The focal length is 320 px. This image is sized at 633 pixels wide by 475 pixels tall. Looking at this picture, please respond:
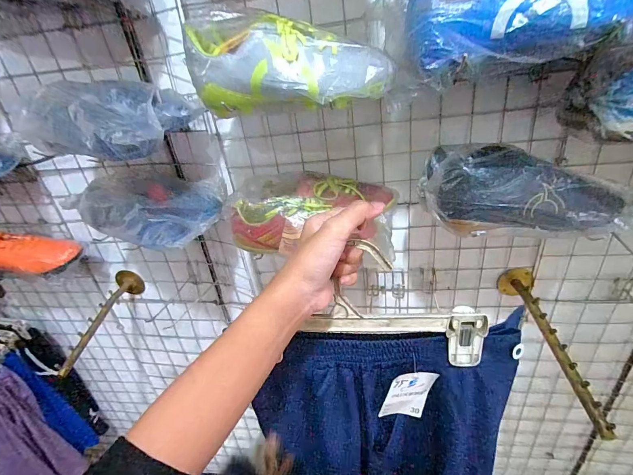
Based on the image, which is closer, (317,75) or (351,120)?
(317,75)

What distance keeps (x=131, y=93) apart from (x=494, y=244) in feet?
2.256

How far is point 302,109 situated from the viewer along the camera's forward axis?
551 mm

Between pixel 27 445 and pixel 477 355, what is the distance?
1227 mm

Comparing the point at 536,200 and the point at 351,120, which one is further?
the point at 351,120

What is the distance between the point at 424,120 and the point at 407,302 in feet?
1.288

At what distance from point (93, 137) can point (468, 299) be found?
73.4 centimetres

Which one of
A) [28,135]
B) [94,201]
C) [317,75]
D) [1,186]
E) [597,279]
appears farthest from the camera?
[1,186]

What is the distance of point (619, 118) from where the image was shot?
1.117 ft

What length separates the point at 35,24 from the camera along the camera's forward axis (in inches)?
21.36

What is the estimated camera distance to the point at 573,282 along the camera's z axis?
2.070 ft

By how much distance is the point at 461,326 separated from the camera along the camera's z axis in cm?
31.5

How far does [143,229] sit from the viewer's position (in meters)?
0.513

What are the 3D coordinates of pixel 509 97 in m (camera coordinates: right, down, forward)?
(0.305, -0.221, 0.491)

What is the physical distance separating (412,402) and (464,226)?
0.234 meters

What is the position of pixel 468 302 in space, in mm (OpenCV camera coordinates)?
(339, 144, 697)

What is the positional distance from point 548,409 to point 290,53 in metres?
1.039

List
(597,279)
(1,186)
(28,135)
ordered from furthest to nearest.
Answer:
1. (1,186)
2. (597,279)
3. (28,135)

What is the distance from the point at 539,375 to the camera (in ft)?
2.519

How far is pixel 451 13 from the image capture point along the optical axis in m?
0.330

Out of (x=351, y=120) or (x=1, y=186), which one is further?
(x=1, y=186)

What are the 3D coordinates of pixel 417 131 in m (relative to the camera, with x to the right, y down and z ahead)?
(0.175, -0.182, 0.541)

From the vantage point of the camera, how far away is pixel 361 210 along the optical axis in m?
0.259
